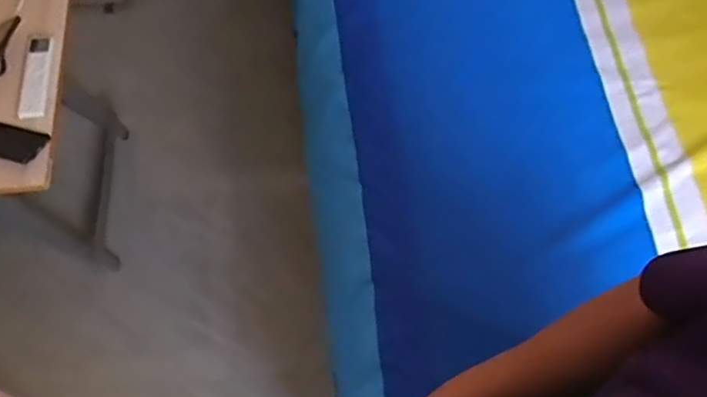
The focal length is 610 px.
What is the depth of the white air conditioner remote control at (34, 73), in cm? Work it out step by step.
Edge pixels: (42, 37), (30, 120)
Physical size across the line of sight: about 14.7 cm
Size in pixels = sqrt((42 - 30)^2 + (120 - 37)^2) = 84 px
Depth = focal length * physical size / size in pixels = 610 * 14.7 / 84 = 106.8 cm
